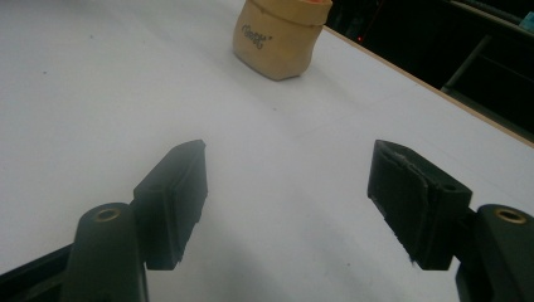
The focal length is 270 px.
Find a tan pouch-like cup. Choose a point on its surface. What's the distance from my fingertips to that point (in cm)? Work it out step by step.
Where the fingertips would meet: pixel (288, 166), depth ≈ 11.2 cm
Tan pouch-like cup: pixel (278, 27), depth ≈ 24.1 cm
Ahead = object depth - fingertip depth = 24.1 - 11.2 = 12.9 cm
Right of the fingertips ≈ 0.2 cm
Down from the fingertips ≈ -11.6 cm
Straight-line distance = √(ahead² + right² + down²) = √(12.9² + 0.2² + (-11.6)²) = 17.3 cm
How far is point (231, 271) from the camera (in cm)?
12.2
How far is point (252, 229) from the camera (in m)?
0.141
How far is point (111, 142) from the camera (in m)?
0.158
